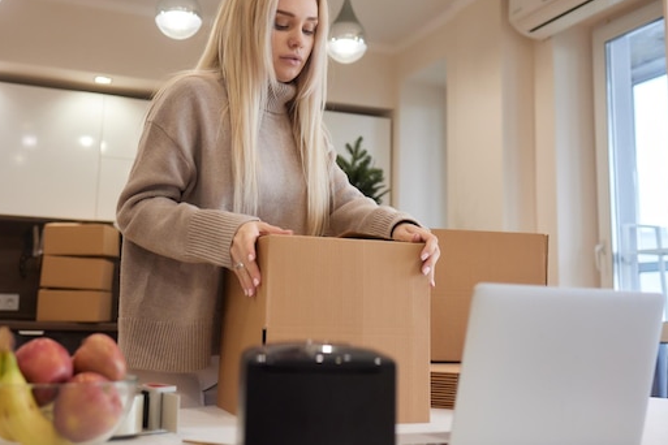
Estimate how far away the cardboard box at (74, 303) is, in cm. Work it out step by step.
Edges: (36, 304), (111, 307)
True size ≈ 34.2 cm
Size in pixels = sqrt((111 - 36)^2 + (307 - 304)^2) = 75 px
Focal length ≈ 810 px
Depth = focal length * true size / size in pixels = 810 * 34.2 / 75 = 369.4 cm
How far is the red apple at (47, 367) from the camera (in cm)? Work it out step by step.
Edges: (24, 343), (53, 399)
True size ≈ 5.0 cm
Size in pixels = sqrt((53 - 24)^2 + (399 - 343)^2) = 63 px
Depth = focal length * true size / size in pixels = 810 * 5.0 / 63 = 64.3 cm
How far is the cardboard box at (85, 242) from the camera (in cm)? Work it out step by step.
Edges: (42, 237), (119, 241)
True size ≈ 35.2 cm
Size in pixels = sqrt((119 - 42)^2 + (241 - 237)^2) = 77 px
Depth = focal length * true size / size in pixels = 810 * 35.2 / 77 = 370.3 cm
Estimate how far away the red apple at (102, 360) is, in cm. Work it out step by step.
Edges: (72, 362), (126, 362)
True size ≈ 4.4 cm
Size in pixels = 126 - 72 = 54 px
Depth = focal length * true size / size in pixels = 810 * 4.4 / 54 = 66.0 cm
